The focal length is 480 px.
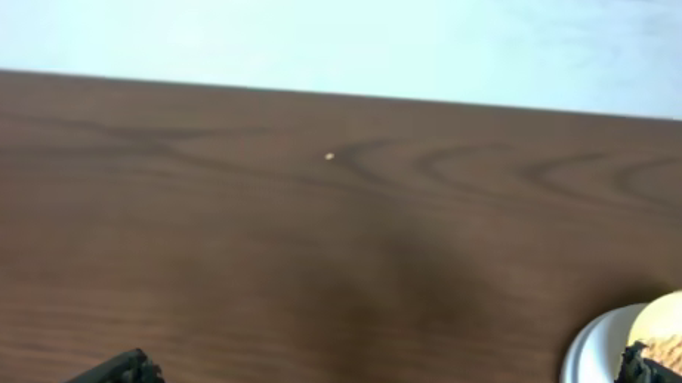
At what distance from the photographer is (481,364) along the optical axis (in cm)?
35.4

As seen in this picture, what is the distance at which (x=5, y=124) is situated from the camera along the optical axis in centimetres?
55.1

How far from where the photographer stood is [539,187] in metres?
0.47

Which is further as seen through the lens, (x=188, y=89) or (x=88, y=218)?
(x=188, y=89)

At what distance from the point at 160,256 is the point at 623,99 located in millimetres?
506

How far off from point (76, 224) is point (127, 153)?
9.2 cm

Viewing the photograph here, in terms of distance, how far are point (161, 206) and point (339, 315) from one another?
204mm

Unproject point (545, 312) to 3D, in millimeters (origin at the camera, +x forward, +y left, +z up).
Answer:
(379, -170, -101)

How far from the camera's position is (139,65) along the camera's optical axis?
1.902 ft

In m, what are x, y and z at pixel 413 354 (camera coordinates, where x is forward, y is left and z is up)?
(0.363, -0.056, -0.126)

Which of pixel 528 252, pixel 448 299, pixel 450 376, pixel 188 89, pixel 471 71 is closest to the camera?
pixel 450 376

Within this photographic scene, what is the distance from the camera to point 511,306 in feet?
1.26

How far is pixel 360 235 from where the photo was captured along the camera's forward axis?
0.44 metres

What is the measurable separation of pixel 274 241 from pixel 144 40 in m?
0.28

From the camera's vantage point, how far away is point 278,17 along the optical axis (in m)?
0.50

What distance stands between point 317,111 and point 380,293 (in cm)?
23.7

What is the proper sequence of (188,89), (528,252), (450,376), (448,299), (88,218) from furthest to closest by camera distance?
(188,89) → (88,218) → (528,252) → (448,299) → (450,376)

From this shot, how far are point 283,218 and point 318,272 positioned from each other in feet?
0.23

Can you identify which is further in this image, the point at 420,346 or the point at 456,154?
the point at 456,154

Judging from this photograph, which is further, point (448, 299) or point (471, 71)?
point (471, 71)

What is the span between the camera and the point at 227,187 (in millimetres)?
482

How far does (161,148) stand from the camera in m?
0.52

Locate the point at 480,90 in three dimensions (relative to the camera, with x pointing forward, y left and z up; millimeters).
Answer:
(534, -157, 113)
